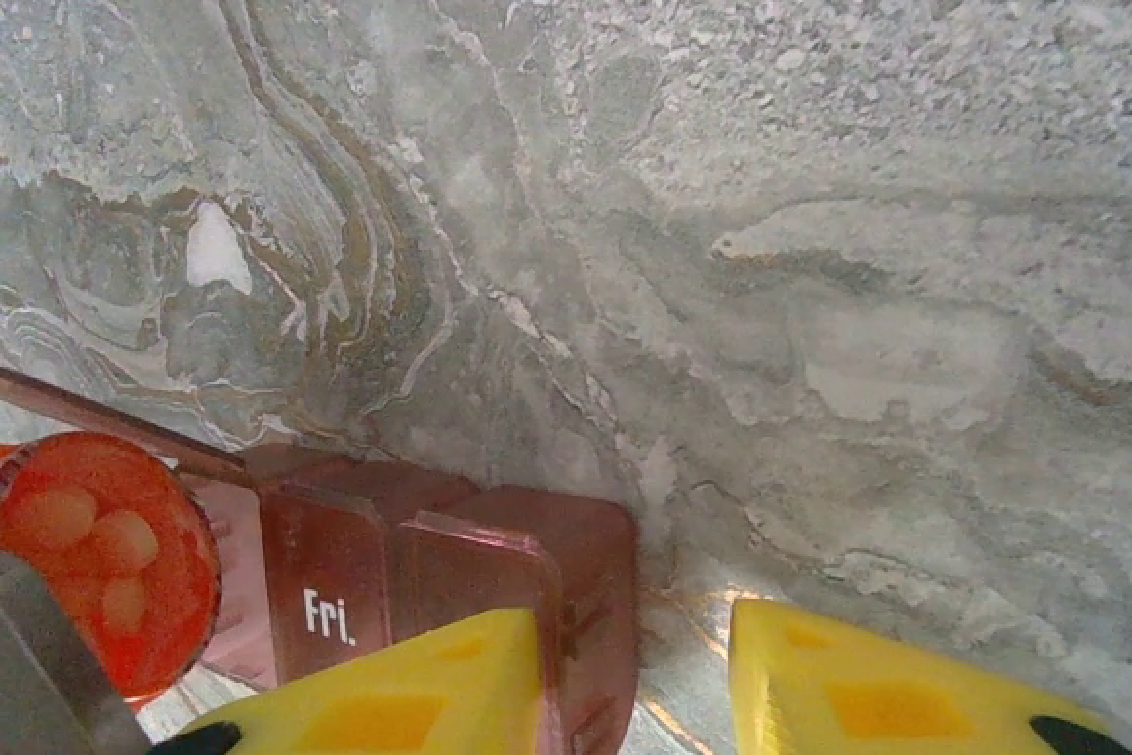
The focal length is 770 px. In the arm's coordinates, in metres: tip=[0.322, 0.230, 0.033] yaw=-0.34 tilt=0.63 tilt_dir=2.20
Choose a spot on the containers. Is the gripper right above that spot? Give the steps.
Containers: pixel (438, 588)
Spot straight below the gripper: (697, 589)
Gap right in the picture ≈ -0.029 m
Gap up in the picture ≈ 0.002 m
Picture right, in the arm's axes = (cos(yaw), sin(yaw)) = (cos(-0.34), sin(-0.34)) = (0.943, -0.333)
Picture up, in the arm's axes = (-sin(yaw), cos(yaw)) = (0.333, 0.943)
Move = gap right × picture right + gap up × picture up = -0.029 × (0.943, -0.333) + 0.002 × (0.333, 0.943) = (-0.027, 0.012) m
Goal = tip + move = (0.322, 0.230) + (-0.027, 0.012) = (0.295, 0.242) m
Length of the move = √((-0.027)² + 0.012²) = 0.030 m
Lined up (within 0.02 m)? 0.030 ≥ 0.02, so no
